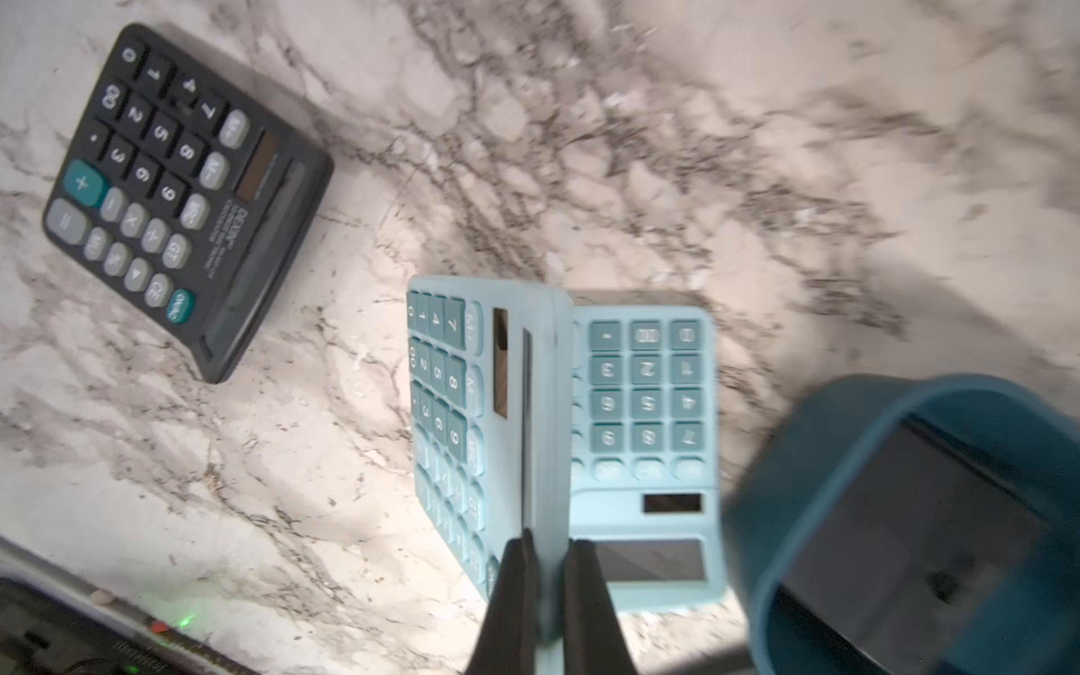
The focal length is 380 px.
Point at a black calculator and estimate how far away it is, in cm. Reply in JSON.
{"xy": [189, 188], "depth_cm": 18.6}
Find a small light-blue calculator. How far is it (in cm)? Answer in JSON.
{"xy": [564, 399], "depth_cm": 8.2}
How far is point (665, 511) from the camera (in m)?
0.200
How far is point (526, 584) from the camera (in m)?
0.076
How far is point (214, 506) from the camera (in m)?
0.230
